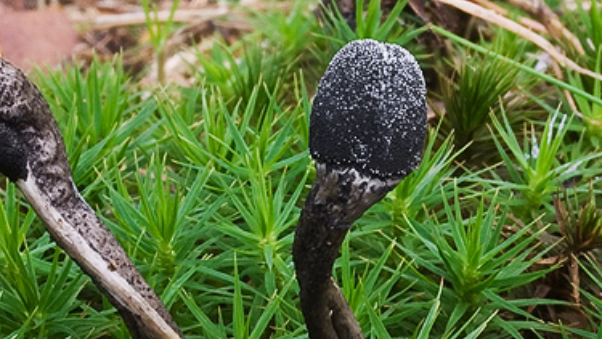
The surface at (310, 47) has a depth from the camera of 30.6 centimeters.
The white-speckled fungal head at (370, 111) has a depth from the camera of 19.7 centimeters.
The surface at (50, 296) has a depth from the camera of 24.2 centimeters.
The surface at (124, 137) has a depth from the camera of 27.9 centimeters.
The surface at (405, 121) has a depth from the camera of 19.8 centimeters.
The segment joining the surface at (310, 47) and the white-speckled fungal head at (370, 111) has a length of 11.2 centimeters.
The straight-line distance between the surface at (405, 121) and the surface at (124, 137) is 9.0 centimeters.
